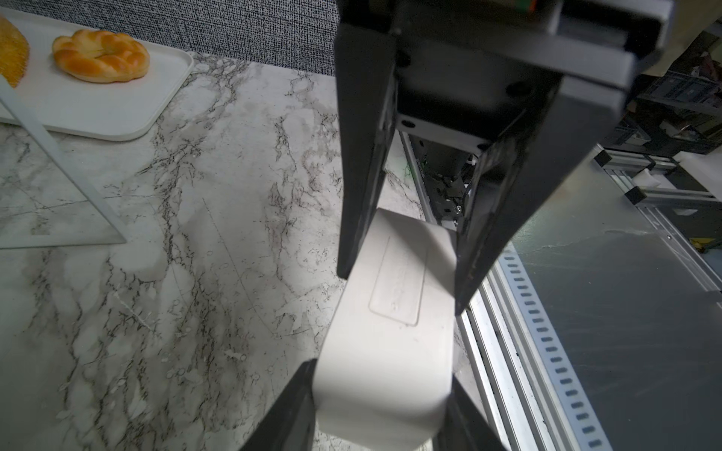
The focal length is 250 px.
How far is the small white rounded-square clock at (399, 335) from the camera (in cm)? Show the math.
Real size ≈ 3.6 cm
Edge pixels: (333, 315), (452, 352)
Size in pixels = sqrt((452 - 333)^2 + (352 - 315)^2) = 125 px
Depth = focal length * real size / size in pixels = 250 * 3.6 / 125 = 7.2 cm
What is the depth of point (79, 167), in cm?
27.9
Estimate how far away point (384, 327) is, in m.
0.072
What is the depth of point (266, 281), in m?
0.265
